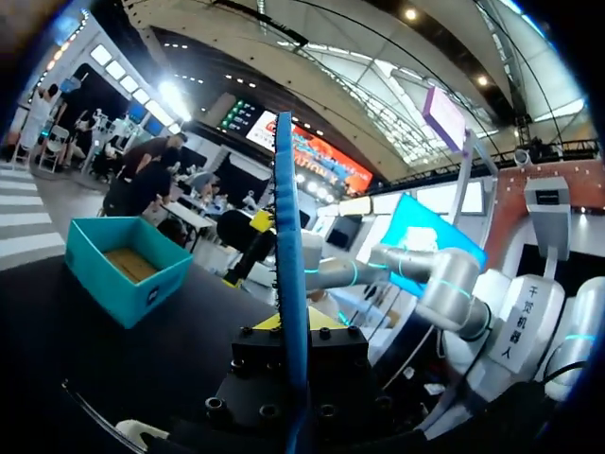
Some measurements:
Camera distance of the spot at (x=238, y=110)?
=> 5.81 m
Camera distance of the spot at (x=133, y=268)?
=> 0.51 m
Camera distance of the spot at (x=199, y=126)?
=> 5.79 m
